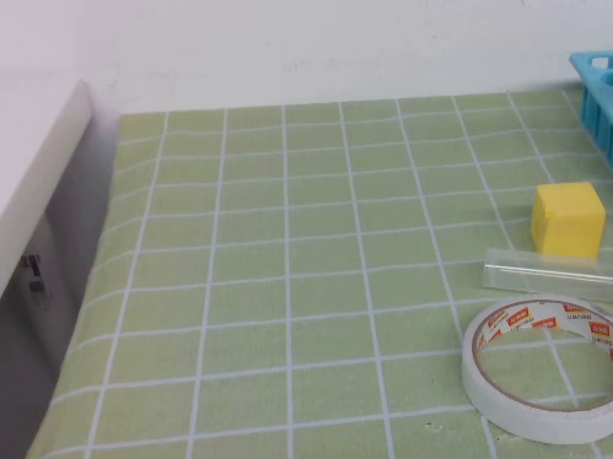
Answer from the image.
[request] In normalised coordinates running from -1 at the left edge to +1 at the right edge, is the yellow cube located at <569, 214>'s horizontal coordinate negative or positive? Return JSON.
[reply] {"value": "positive"}
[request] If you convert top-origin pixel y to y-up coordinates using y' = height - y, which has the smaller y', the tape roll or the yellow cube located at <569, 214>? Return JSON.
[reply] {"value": "the tape roll"}
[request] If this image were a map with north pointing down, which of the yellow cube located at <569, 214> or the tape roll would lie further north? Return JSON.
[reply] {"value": "the tape roll"}
